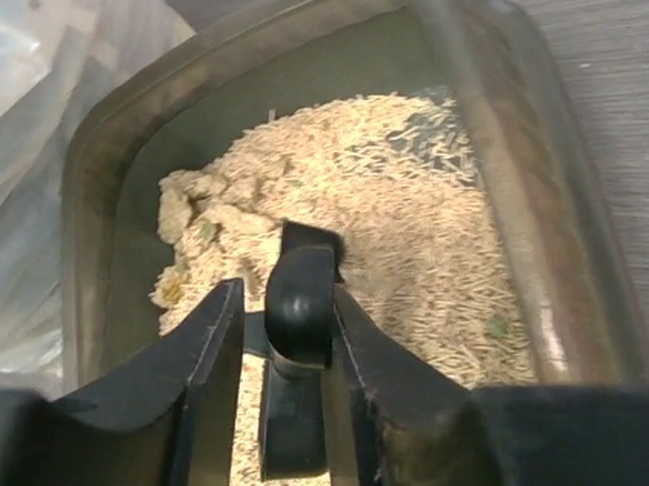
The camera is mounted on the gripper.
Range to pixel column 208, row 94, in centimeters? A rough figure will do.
Around 33 centimeters.
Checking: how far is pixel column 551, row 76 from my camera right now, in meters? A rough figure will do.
The depth is 0.23 meters.
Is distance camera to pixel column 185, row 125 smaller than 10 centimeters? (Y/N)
N.
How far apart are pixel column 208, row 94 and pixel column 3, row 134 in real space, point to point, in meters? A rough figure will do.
The distance is about 0.11 meters.
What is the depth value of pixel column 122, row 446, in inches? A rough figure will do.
Looks like 2 inches.
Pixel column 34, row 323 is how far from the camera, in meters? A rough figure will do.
Close to 0.34 meters.
